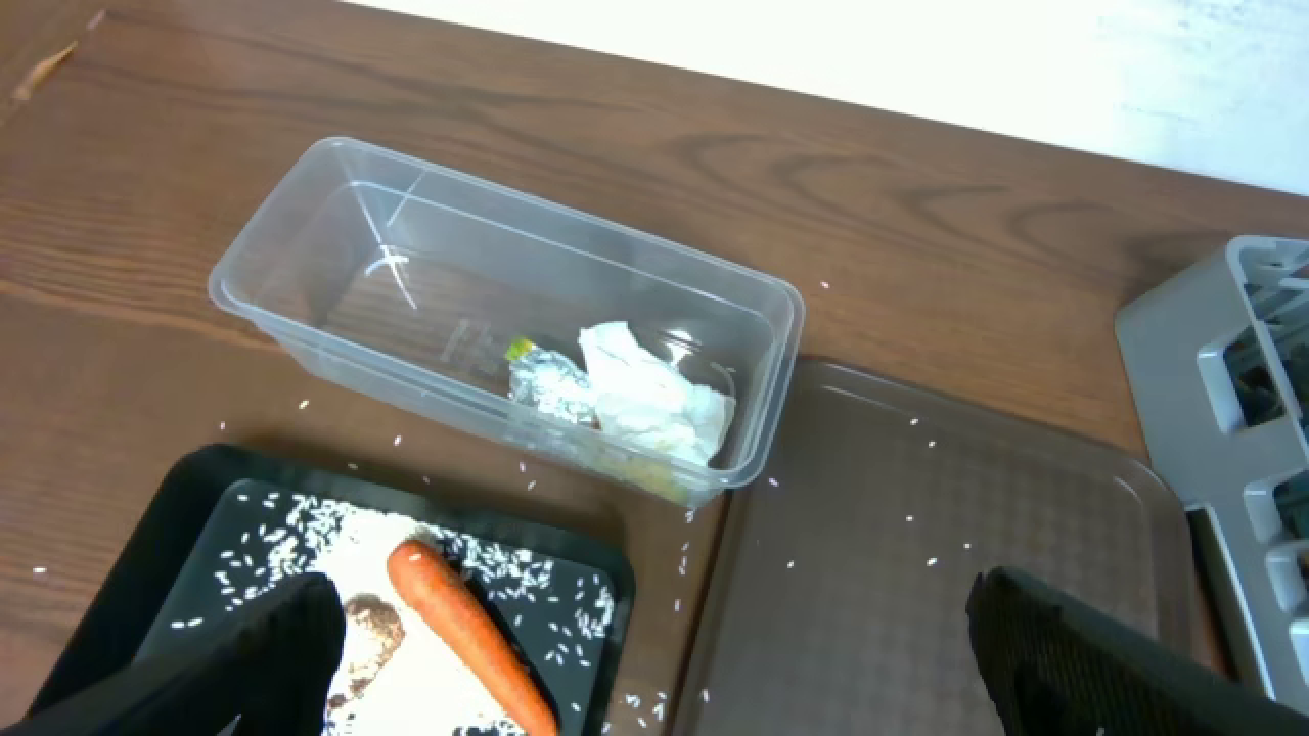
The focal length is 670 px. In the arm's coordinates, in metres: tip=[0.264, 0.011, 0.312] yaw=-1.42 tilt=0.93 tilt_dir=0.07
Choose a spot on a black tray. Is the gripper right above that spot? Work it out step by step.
Black tray: pixel (195, 518)
Spot straight below the gripper: (593, 680)
Offset right in the image ~ -0.237 m
Offset up in the image ~ 0.083 m
Image right, in the arm's axes = (cos(yaw), sin(yaw)) = (cos(-1.42), sin(-1.42)) = (0.150, -0.989)
Image up, in the arm's axes = (-sin(yaw), cos(yaw)) = (0.989, 0.150)
Move = offset right * image right + offset up * image up = -0.237 * (0.150, -0.989) + 0.083 * (0.989, 0.150) = (0.047, 0.247) m
Goal = tip + move = (0.264, 0.011) + (0.047, 0.247) = (0.311, 0.258) m
Length of the move = sqrt(0.047**2 + 0.247**2) = 0.251 m
Lined up (within 0.02 m)? 0.251 >= 0.02, so no
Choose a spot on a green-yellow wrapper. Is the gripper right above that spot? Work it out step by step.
Green-yellow wrapper: pixel (536, 373)
Spot straight below the gripper: (593, 680)
Offset right in the image ~ -0.045 m
Offset up in the image ~ 0.180 m
Image right, in the arm's axes = (cos(yaw), sin(yaw)) = (cos(-1.42), sin(-1.42)) = (0.150, -0.989)
Image up, in the arm's axes = (-sin(yaw), cos(yaw)) = (0.989, 0.150)
Move = offset right * image right + offset up * image up = -0.045 * (0.150, -0.989) + 0.180 * (0.989, 0.150) = (0.171, 0.072) m
Goal = tip + move = (0.264, 0.011) + (0.171, 0.072) = (0.435, 0.083) m
Length of the move = sqrt(0.171**2 + 0.072**2) = 0.186 m
Lined up (within 0.02 m)? 0.186 >= 0.02, so no
